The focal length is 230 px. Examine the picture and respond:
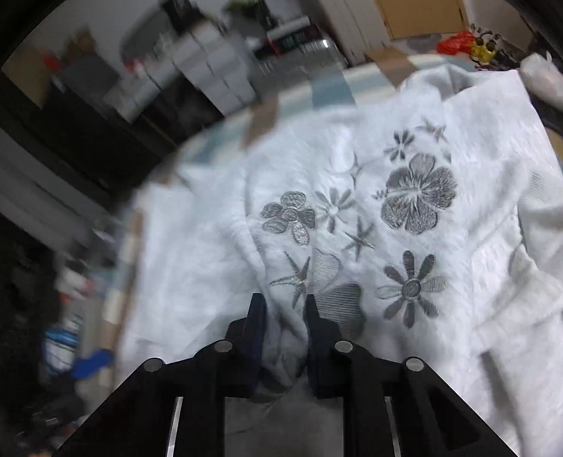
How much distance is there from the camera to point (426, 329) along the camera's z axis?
0.08 m

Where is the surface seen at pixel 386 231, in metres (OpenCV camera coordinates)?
(0.053, 0.001, 0.111)

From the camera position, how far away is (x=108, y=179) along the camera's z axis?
5.762 ft

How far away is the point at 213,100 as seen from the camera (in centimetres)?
120.4

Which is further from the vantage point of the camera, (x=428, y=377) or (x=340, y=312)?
(x=340, y=312)

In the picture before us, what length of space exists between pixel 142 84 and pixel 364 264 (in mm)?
1559

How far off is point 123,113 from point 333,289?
1720 mm

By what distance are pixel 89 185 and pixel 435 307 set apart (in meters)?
2.74

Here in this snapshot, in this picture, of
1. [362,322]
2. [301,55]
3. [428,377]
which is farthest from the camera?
[301,55]

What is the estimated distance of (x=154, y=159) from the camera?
153.4 centimetres

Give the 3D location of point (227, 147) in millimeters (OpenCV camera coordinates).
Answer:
(-84, -126, 344)

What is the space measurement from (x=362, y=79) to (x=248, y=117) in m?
0.20

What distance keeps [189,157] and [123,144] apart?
59.28 inches

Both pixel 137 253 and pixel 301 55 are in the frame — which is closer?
pixel 137 253

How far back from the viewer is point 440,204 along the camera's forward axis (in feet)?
0.33

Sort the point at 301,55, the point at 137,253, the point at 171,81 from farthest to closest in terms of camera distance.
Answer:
the point at 171,81 > the point at 301,55 > the point at 137,253

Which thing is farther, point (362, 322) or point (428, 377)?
point (362, 322)

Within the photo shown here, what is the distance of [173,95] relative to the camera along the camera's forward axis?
1.29m

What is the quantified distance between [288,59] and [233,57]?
1.221 ft

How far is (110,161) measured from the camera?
1558 mm

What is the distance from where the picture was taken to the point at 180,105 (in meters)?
1.32

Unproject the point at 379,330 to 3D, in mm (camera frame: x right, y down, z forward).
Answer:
(45, 46, 93)

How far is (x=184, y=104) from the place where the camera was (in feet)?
4.31
